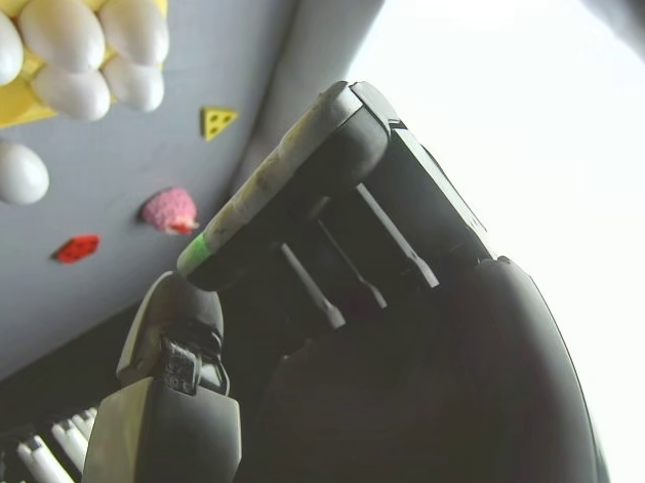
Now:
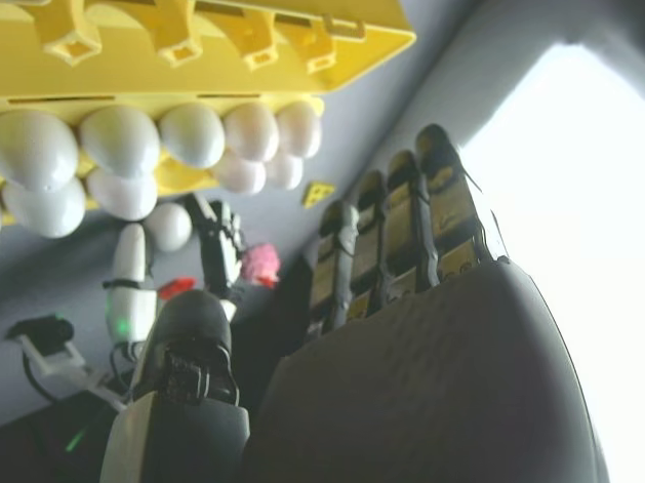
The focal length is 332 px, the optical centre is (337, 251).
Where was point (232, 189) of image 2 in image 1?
[72, 115]
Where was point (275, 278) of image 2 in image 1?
[193, 224]
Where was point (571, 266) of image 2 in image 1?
[482, 168]
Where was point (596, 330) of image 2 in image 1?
[510, 231]
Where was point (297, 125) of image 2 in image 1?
[129, 23]
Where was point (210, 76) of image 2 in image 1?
out of view
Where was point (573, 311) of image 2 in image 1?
[488, 214]
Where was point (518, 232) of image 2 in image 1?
[429, 139]
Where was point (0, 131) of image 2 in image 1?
out of view
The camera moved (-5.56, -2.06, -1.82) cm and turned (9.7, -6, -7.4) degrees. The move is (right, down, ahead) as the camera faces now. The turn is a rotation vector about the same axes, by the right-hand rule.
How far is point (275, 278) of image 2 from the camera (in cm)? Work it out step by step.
Match in image 1: (193, 224)
Lens distortion: small
Without the rotation = (193, 224) rotated by (-9.7, 6, 7.4) degrees = (234, 265)
Parallax in x = 234 - 275 = -41 px
Pixels from centre = 234 - 337 = -103 px
Depth = (focal length · move right - pixels from centre · move ahead) / parallax = (332 · (-5.56) - (-103) · (-1.82)) / (-41) = (-1845.92 - 187.46) / (-41) = -2033.38 / (-41) = 49.6 cm
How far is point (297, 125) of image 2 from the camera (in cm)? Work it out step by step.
Match in image 1: (129, 23)
Lens distortion: small
Without the rotation = (129, 23) rotated by (-9.7, 6, 7.4) degrees = (214, 88)
Parallax in x = 214 - 297 = -83 px
Pixels from centre = 214 - 337 = -123 px
Depth = (focal length · move right - pixels from centre · move ahead) / parallax = (332 · (-5.56) - (-123) · (-1.82)) / (-83) = (-1845.92 - 223.86) / (-83) = -2069.78 / (-83) = 24.9 cm
